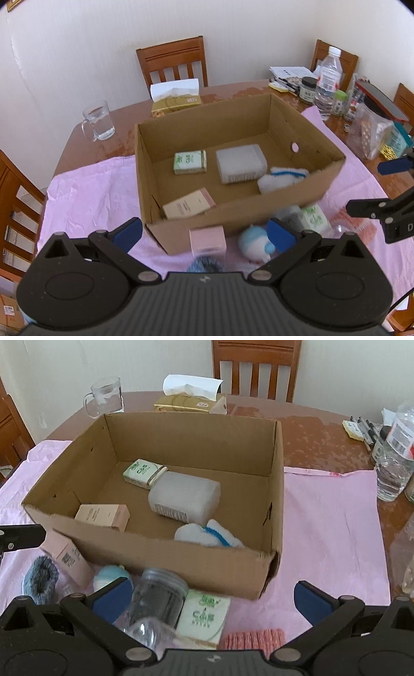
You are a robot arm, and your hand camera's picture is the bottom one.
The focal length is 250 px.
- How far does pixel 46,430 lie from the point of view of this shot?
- around 1.642 meters
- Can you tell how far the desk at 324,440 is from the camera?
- around 0.487 meters
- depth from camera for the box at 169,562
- around 0.229 meters
